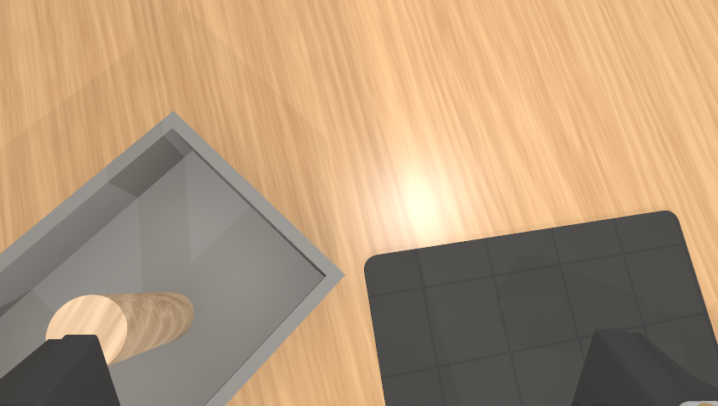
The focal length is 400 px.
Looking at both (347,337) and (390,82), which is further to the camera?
(390,82)

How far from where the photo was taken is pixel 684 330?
0.881ft

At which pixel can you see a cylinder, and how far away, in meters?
(124,321), 0.149 meters

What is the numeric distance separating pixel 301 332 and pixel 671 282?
25.6 cm

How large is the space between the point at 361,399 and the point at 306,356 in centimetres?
4.1

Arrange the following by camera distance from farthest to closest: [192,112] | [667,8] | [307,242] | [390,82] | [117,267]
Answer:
[667,8] → [390,82] → [192,112] → [117,267] → [307,242]

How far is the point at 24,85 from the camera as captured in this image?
0.252 m

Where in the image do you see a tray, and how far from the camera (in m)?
(170,248), 0.239 m

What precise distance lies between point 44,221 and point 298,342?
149 millimetres

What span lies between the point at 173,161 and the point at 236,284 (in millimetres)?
85

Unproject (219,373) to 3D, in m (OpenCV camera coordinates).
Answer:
(-0.080, 0.099, 0.228)

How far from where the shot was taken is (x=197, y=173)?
250mm

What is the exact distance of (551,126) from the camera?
0.291 m

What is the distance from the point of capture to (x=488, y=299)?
10.13 inches

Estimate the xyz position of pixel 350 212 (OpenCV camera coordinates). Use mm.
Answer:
(-6, 6, 260)

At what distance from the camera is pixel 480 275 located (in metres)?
0.260

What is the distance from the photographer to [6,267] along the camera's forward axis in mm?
193

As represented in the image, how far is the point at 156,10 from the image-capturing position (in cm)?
27.3

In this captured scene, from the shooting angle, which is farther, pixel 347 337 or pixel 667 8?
pixel 667 8
